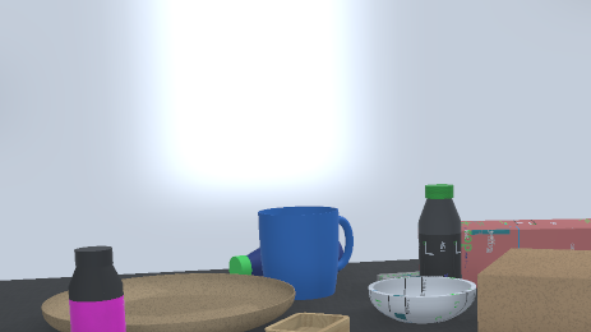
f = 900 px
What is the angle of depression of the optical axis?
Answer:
3°
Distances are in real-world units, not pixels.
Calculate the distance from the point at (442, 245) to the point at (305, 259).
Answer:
0.149 metres
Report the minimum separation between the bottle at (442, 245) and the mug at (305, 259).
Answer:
0.095 metres
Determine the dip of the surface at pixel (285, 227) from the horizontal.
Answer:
90°
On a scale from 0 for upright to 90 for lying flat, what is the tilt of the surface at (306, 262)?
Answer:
4°
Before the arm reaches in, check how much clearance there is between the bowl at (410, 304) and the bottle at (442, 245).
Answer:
0.005 metres
